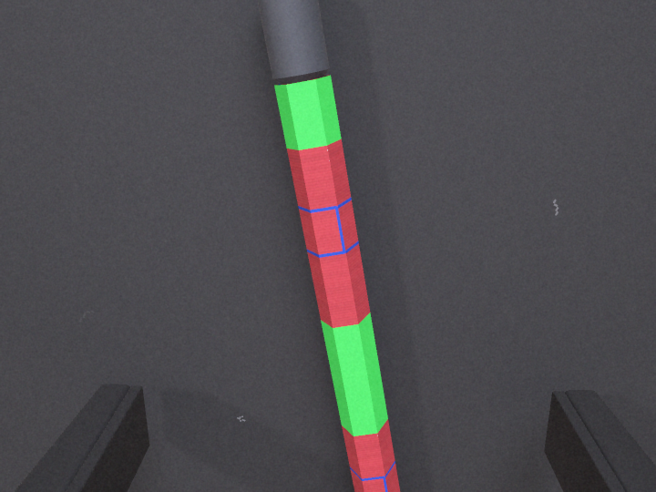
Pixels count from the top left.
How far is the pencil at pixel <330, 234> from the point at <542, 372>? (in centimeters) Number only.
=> 5.0
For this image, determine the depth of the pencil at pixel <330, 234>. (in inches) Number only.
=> 3.7
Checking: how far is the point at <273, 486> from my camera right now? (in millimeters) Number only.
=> 121
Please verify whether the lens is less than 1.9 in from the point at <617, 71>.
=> Nope
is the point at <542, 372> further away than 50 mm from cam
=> Yep
